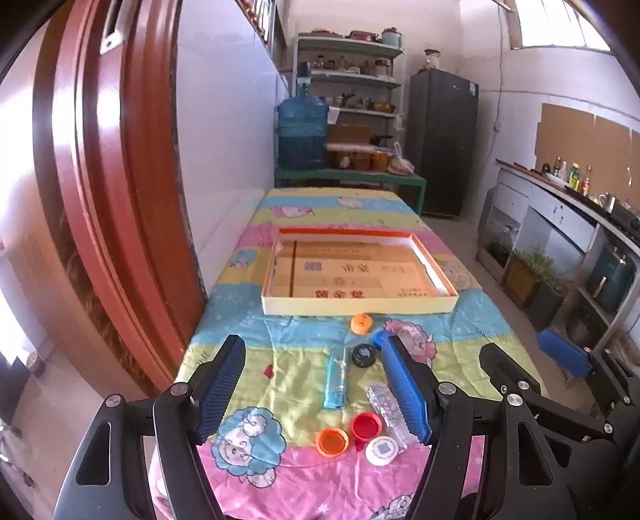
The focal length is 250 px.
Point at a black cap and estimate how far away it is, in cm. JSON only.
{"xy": [363, 355], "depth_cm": 28.2}
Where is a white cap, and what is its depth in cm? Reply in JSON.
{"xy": [381, 450], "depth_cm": 18.2}
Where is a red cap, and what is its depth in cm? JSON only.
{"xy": [366, 426], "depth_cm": 21.0}
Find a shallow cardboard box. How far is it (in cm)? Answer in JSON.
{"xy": [360, 307], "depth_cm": 34.1}
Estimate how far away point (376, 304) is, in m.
0.340
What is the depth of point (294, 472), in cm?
17.2
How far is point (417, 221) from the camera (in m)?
0.682
